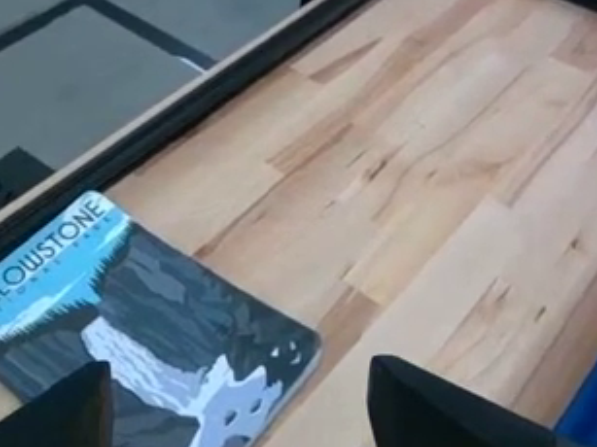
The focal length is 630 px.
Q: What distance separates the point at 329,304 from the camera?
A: roughly 450 mm
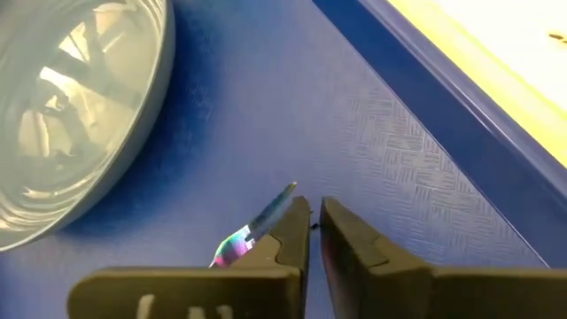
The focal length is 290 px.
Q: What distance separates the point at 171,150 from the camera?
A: roughly 196 mm
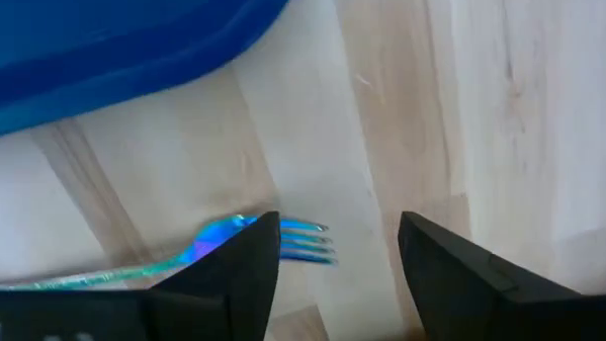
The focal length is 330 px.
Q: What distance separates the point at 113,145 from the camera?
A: roughly 137 mm
